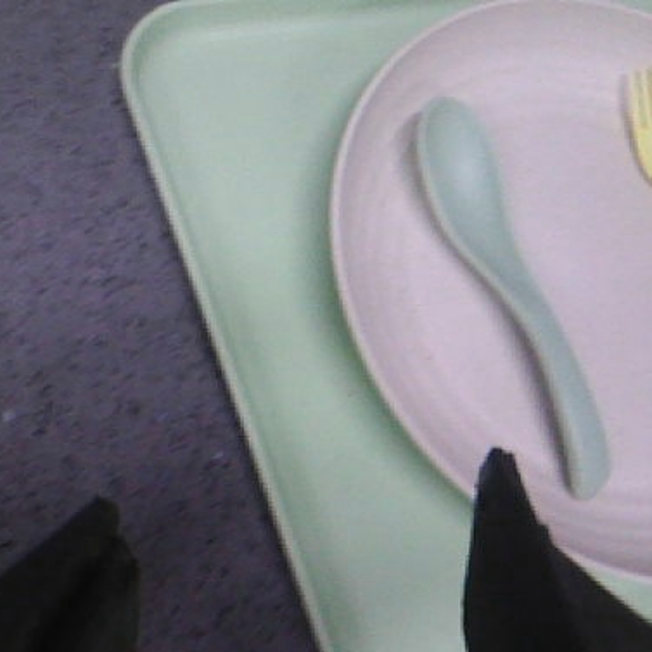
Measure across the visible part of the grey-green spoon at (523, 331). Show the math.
Real size: about 15.2 cm
Endpoints: (431, 102), (590, 497)
Size in the image = sqrt((590 - 431)^2 + (497 - 102)^2) = 426 px
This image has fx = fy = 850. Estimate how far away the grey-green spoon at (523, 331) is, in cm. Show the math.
Depth = focal length * real size / size in the image = 850 * 15.2 / 426 = 30.3 cm
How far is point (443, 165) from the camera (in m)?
0.304
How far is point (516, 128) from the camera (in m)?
0.339
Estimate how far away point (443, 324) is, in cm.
29.7
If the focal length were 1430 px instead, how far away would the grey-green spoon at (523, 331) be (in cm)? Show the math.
Depth = focal length * real size / size in the image = 1430 * 15.2 / 426 = 51.0 cm
